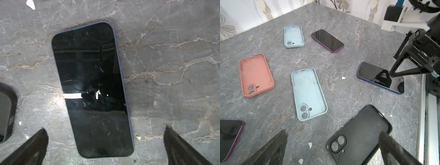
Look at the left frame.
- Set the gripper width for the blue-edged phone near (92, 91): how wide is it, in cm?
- around 7.1 centimeters
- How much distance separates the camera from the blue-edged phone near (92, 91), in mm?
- around 132 millimeters
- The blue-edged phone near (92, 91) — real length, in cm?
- around 14.6 centimeters
